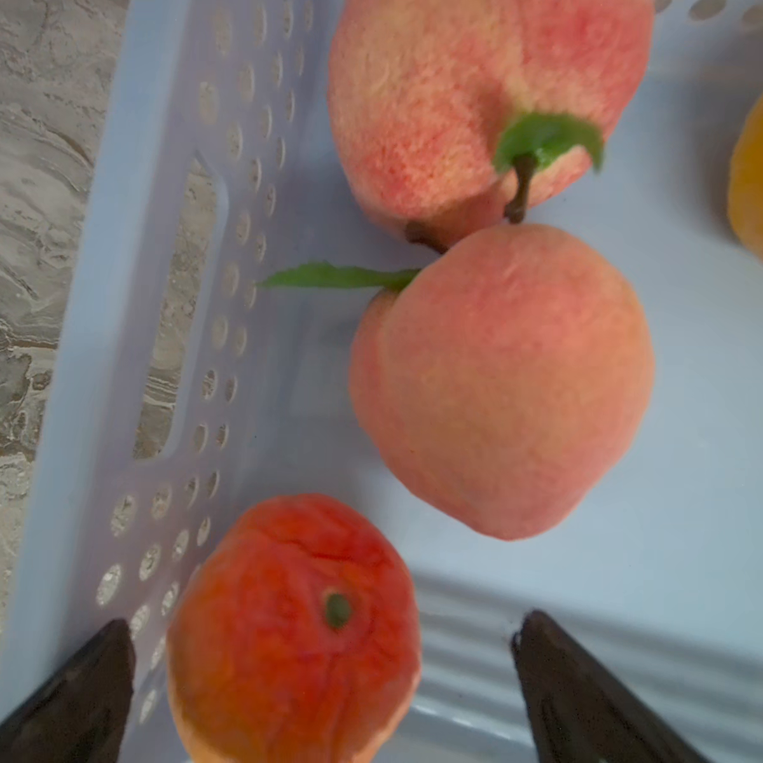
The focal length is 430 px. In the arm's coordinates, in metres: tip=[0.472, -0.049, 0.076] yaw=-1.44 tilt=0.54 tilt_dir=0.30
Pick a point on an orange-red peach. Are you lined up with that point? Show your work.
Orange-red peach: pixel (296, 628)
Spot straight below the gripper: (327, 632)
Gap right in the picture ≈ -0.006 m
Gap up in the picture ≈ 0.003 m
Picture right, in the arm's axes = (cos(yaw), sin(yaw)) = (cos(-1.44), sin(-1.44)) = (0.130, -0.991)
Picture up, in the arm's axes = (-sin(yaw), cos(yaw)) = (0.991, 0.130)
Move = gap right · picture right + gap up · picture up = -0.006 · (0.130, -0.991) + 0.003 · (0.991, 0.130) = (0.002, 0.006) m
Goal = tip + move = (0.472, -0.049) + (0.002, 0.006) = (0.474, -0.043) m
Length of the move = √(0.002² + 0.006²) = 0.006 m
Lined up (within 0.02 m)? 0.006 < 0.02, so yes
